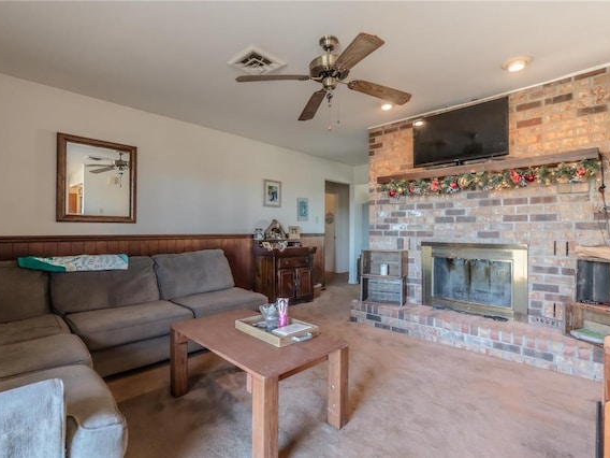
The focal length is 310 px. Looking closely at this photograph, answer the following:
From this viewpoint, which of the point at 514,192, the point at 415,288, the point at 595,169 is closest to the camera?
the point at 595,169

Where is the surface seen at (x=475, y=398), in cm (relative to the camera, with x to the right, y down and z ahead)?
(112, 111, 203)

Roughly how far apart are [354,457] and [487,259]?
232 centimetres

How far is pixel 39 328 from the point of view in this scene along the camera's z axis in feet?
7.02

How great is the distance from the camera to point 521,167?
270cm

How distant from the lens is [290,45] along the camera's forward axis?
2.15 metres

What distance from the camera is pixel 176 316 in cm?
258

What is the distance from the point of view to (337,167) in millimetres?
6017

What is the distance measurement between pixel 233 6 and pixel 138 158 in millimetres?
2212

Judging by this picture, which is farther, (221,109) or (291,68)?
(221,109)

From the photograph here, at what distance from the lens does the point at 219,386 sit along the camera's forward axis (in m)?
2.21

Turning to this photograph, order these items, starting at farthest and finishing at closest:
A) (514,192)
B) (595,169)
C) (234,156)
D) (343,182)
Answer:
(343,182) > (234,156) > (514,192) > (595,169)

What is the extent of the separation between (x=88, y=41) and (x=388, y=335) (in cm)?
349

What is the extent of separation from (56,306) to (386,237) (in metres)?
3.26

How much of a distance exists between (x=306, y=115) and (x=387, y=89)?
2.10 feet

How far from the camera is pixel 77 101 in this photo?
9.94ft

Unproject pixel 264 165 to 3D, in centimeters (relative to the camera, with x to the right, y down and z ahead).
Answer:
(-60, -96, 471)

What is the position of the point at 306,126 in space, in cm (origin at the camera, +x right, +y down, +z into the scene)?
(2, -128, 390)

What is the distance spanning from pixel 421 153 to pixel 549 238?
1.46 meters

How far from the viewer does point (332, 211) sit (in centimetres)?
736

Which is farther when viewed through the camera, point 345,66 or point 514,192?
point 514,192

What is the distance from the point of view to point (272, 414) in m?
1.42
